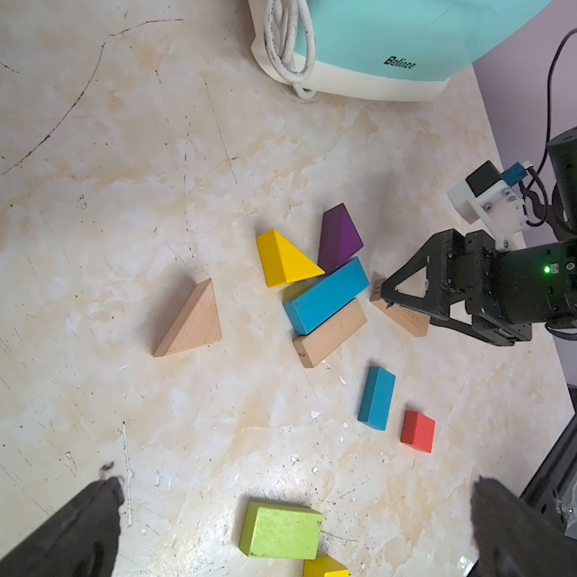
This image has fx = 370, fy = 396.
If the gripper moves 30 centimetres in the direction it points, is it still short of the purple block at pixel (342,242), or not?
no
left/right distance from the fingertips to the light blue block at pixel (338,286)
Measure in cm. Round it.
5 centimetres right
aim check on the purple block at pixel (342,242), tolerance 2 centimetres
no
